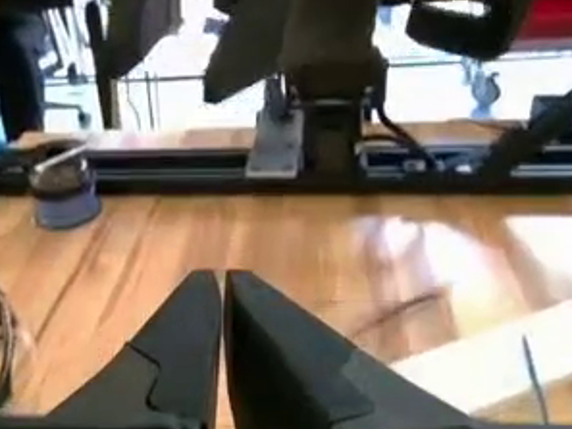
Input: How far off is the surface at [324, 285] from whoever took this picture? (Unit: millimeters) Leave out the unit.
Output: 466
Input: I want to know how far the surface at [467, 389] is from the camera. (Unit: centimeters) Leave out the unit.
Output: 37.4
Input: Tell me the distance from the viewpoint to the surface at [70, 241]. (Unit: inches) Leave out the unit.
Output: 20.5
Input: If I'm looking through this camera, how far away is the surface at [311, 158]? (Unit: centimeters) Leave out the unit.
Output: 58.4
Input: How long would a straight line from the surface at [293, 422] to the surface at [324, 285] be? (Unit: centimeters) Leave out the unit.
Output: 39.9
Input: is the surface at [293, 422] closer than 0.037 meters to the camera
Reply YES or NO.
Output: NO.
